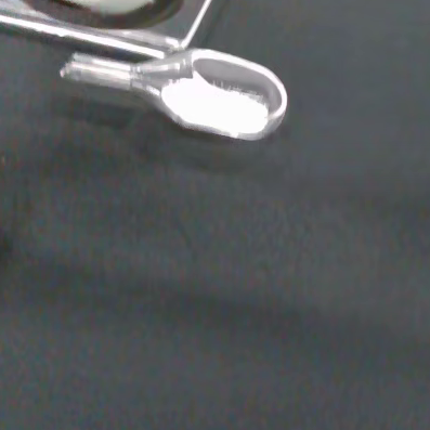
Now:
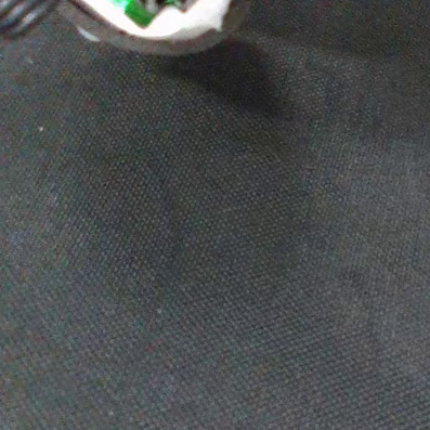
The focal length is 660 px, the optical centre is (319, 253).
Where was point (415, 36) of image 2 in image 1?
[285, 164]
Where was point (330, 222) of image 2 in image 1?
[251, 244]
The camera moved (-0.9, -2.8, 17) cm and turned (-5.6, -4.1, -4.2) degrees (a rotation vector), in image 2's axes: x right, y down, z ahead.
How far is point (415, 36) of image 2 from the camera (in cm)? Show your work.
Same point in image 1: (285, 164)
Lens distortion: small
With the camera's turn undone = (285, 164) rotated by (5.6, 4.1, 4.2) degrees = (341, 97)
Shift in x = 341 - 415 = -74 px
Pixels from centre = 341 - 319 = 22 px
Depth = (focal length * move right - pixels from centre * move ahead) / shift = (660 * (-0.9) - 22 * 17) / (-74) = (-594 - 374) / (-74) = -968 / (-74) = 13.1 cm
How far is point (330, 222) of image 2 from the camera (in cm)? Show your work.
Same point in image 1: (251, 244)
Lens distortion: small
With the camera's turn undone = (251, 244) rotated by (5.6, 4.1, 4.2) degrees = (301, 176)
Shift in y = 176 - 222 = -46 px
Pixels from centre = 176 - 253 = -77 px
Depth = (focal length * move down - pixels from centre * move ahead) / shift = (660 * (-2.8) - (-77) * 17) / (-46) = (-1848 - (-1309)) / (-46) = -539 / (-46) = 11.7 cm
